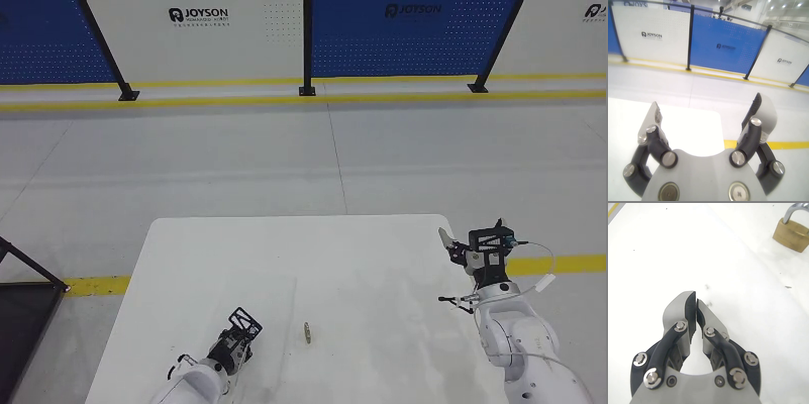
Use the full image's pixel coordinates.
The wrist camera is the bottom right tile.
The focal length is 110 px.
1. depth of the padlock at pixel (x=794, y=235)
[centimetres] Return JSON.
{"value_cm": 13.5}
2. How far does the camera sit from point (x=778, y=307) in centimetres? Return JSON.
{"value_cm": 15.4}
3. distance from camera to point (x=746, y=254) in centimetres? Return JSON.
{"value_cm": 17.4}
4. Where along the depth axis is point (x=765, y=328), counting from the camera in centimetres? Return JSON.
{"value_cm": 15.5}
